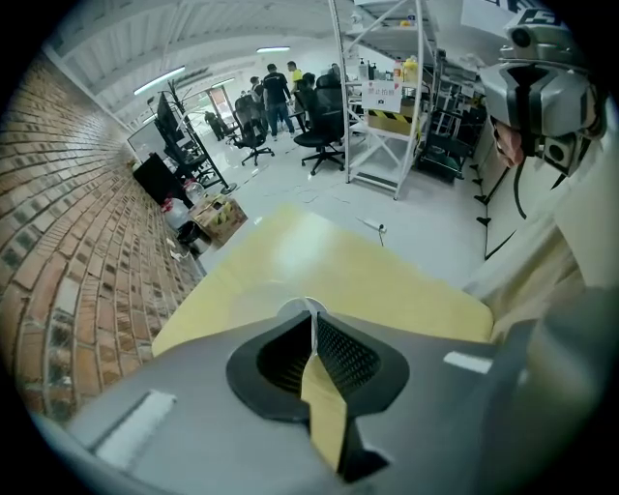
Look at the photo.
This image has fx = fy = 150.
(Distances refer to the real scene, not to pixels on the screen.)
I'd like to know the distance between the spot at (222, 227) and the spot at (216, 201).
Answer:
1.1 feet
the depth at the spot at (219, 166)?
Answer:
9.0 feet
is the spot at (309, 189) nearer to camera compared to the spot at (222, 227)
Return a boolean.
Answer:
false
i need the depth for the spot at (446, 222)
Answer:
3.5 feet
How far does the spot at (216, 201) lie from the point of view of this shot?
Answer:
4.4 feet
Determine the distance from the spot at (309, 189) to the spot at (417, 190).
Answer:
4.0 feet
